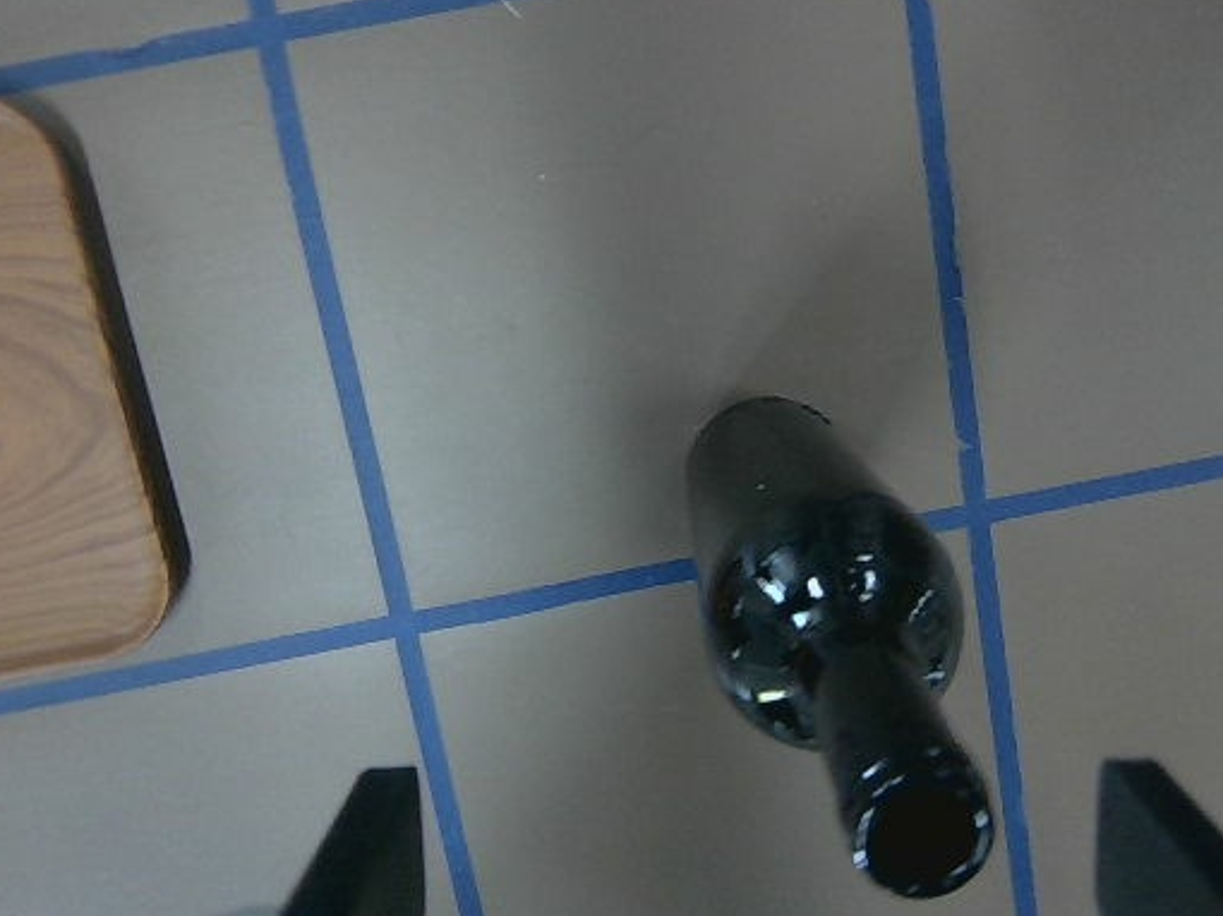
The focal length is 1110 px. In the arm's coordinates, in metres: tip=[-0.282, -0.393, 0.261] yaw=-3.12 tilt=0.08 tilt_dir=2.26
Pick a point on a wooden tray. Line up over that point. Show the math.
Wooden tray: at (39, 543)
Where the gripper would land: (664, 408)
Gap right in the image ≈ -0.253 m
Gap up in the image ≈ -0.048 m
Image right, in the arm's axes = (cos(yaw), sin(yaw)) = (cos(-3.12), sin(-3.12)) = (-1.000, -0.022)
Image up, in the arm's axes = (-sin(yaw), cos(yaw)) = (0.022, -1.000)
Move = gap right × image right + gap up × image up = -0.253 × (-1.000, -0.022) + (-0.048) × (0.022, -1.000) = (0.252, 0.054) m
Target = tip + move = (-0.282, -0.393) + (0.252, 0.054) = (-0.030, -0.339) m
Length of the move = √(0.252² + 0.054²) = 0.258 m
Lined up to begin with (within 0.02 m)? 0.258 ≥ 0.02, so no
